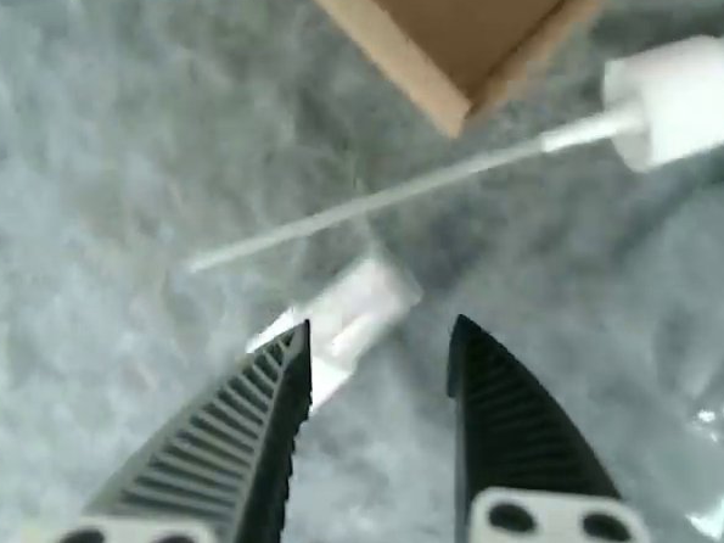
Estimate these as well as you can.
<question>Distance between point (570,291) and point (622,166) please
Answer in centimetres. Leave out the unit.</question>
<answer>3.2</answer>
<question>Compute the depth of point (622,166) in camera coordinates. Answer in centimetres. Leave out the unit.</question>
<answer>12.7</answer>
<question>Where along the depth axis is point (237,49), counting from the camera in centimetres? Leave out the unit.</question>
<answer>13.3</answer>
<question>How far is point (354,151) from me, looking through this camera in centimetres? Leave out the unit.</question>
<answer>13.4</answer>
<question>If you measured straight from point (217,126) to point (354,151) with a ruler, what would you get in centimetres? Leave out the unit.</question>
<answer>3.5</answer>
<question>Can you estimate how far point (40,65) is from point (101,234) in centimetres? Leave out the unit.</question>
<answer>4.4</answer>
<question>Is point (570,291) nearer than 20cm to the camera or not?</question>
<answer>yes</answer>
